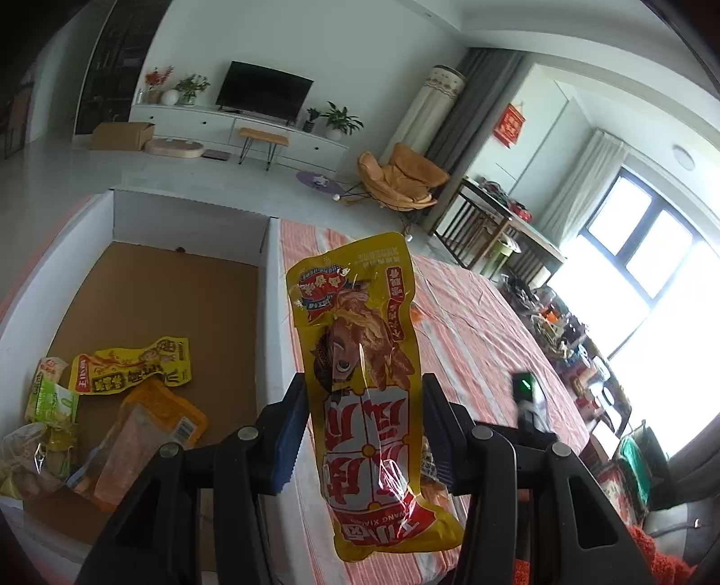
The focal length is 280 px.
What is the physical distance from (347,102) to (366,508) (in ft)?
10.12

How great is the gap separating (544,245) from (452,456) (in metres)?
2.88

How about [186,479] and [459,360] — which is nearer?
[186,479]

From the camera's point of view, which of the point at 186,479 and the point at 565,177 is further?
the point at 565,177

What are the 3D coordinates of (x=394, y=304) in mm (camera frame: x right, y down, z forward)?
(14, -2, 122)

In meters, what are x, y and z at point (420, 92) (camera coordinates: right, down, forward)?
(0.593, -2.279, 2.217)

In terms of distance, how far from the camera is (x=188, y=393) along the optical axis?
0.25 meters

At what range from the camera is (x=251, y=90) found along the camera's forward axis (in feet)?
6.14

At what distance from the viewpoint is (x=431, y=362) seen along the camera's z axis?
495mm

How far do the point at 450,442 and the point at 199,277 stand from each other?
0.43 metres

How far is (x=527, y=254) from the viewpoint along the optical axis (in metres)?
3.02

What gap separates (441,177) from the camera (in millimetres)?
2301

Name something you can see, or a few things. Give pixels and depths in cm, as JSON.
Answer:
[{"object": "white cardboard box", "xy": [270, 315], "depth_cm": 27.2}, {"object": "striped tablecloth", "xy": [472, 324], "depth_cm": 67.0}, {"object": "green light", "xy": [524, 387], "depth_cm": 27.4}]

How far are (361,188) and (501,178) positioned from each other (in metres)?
1.54

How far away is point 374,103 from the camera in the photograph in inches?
90.91

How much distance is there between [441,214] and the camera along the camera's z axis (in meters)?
2.58

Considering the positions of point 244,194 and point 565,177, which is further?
point 565,177

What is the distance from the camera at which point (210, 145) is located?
202.3 centimetres
